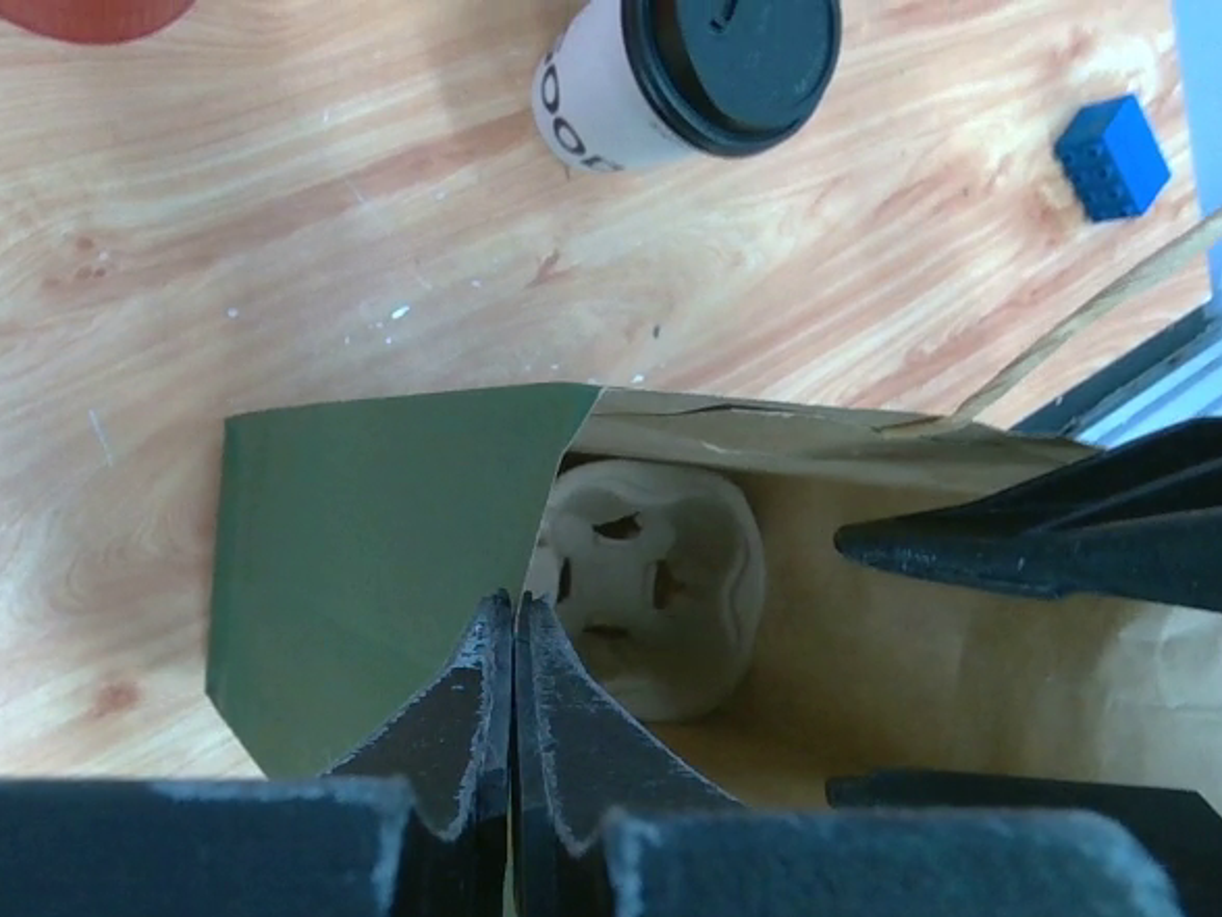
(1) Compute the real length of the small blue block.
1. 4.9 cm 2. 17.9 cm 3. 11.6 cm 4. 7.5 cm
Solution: 4
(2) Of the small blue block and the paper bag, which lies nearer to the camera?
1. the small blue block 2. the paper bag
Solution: 2
